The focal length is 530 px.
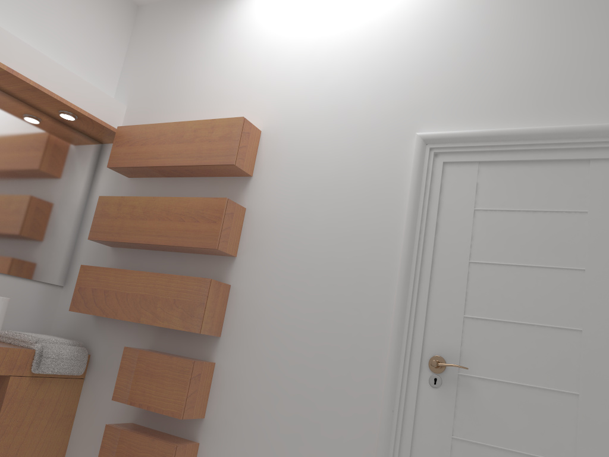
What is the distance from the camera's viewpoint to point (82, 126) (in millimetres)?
2980

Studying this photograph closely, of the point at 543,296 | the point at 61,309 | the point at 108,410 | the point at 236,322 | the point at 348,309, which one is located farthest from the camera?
the point at 61,309

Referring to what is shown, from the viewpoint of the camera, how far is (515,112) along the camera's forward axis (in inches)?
82.5

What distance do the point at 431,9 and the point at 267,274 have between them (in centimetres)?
142

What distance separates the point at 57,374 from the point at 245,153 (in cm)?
144

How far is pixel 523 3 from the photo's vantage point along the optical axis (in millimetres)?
2207

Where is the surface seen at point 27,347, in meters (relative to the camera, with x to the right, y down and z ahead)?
(-1.33, 0.57, 2.54)

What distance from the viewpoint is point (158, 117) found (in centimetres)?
306

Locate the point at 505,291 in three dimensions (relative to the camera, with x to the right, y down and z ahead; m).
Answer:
(0.74, 0.23, 1.93)

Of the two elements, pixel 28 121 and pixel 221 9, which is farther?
pixel 221 9

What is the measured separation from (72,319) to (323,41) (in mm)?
2016

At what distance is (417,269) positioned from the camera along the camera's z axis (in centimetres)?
208

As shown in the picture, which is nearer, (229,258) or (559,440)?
(559,440)

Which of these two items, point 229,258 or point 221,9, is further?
point 221,9

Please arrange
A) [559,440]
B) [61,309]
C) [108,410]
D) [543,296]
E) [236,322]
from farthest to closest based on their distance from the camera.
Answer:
[61,309] > [108,410] > [236,322] > [543,296] > [559,440]

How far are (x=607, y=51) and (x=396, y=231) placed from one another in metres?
1.04

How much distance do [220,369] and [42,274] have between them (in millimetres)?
1243

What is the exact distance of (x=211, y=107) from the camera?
9.46ft

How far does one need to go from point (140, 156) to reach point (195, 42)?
80 centimetres

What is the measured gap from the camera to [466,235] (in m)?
2.05

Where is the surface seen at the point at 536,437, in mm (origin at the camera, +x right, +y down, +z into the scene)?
(772, 695, 1757)

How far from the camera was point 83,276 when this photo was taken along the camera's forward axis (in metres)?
2.74

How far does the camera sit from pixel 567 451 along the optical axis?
1.71 metres
